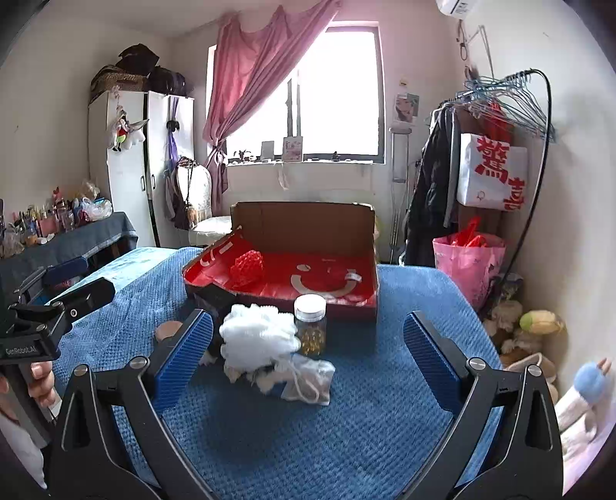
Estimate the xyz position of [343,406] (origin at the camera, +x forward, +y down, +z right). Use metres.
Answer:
(0.229, 0.187, 0.043)

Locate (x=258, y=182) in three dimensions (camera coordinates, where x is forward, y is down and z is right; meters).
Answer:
(2.171, -0.604, -0.452)

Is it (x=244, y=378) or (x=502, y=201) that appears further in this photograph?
(x=502, y=201)

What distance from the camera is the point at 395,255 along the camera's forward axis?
2027 millimetres

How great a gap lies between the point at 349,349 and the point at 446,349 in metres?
0.272

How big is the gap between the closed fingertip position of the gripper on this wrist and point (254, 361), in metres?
0.154

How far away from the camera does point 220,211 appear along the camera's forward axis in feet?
7.598

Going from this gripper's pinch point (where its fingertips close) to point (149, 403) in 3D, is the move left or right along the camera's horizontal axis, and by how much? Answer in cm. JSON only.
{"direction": "left", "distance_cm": 4.6}

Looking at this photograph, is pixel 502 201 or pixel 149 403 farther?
pixel 502 201

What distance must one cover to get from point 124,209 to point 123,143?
515mm

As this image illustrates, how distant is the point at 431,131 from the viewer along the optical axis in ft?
3.451

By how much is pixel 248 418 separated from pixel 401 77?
7.407ft

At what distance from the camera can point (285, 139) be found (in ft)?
6.763

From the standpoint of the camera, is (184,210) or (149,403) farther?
(184,210)

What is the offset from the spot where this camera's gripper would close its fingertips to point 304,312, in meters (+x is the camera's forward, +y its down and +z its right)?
(0.164, 0.048, -0.004)

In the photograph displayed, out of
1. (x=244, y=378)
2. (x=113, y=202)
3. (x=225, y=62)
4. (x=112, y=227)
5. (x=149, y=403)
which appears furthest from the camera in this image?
(x=225, y=62)

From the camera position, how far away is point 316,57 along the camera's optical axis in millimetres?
1727

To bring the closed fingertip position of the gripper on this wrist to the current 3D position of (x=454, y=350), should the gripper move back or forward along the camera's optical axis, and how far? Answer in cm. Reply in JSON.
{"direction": "back", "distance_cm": 5.9}

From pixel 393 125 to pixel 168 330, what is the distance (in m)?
2.018

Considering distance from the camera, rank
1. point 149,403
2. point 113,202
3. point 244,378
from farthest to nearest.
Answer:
1. point 113,202
2. point 244,378
3. point 149,403

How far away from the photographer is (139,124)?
1.325 m

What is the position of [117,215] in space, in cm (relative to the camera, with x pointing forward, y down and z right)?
(123.0, -20.3, -128.1)

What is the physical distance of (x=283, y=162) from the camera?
81.46 inches

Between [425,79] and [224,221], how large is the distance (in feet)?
7.109

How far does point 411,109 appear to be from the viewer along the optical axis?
1.600 m

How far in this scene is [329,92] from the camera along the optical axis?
1852 millimetres

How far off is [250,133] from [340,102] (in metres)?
0.921
